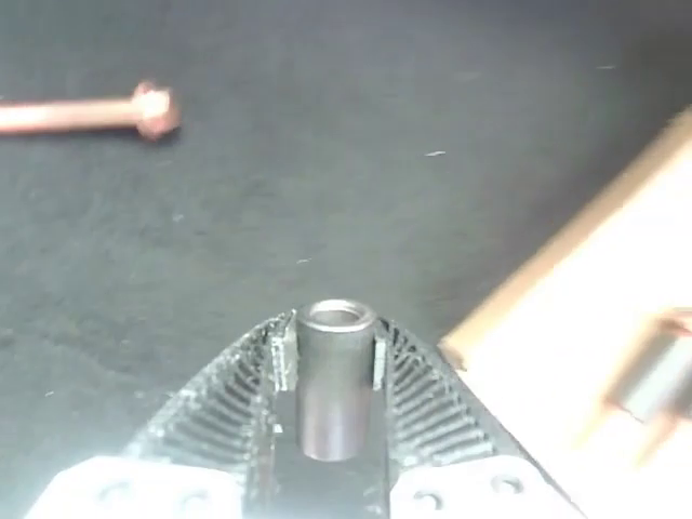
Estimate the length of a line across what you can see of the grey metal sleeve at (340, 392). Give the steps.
Real size: about 4.2 cm
Endpoints: (339, 461), (342, 300)
Size in pixels = sqrt((342 - 339)^2 + (461 - 300)^2) = 161 px
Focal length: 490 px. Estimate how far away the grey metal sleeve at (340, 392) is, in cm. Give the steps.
Depth = focal length * real size / size in pixels = 490 * 4.2 / 161 = 12.8 cm
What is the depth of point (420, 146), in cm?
21.3
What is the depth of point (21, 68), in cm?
20.7
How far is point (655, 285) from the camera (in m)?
0.211
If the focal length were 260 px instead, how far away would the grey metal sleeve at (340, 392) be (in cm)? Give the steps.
Depth = focal length * real size / size in pixels = 260 * 4.2 / 161 = 6.8 cm
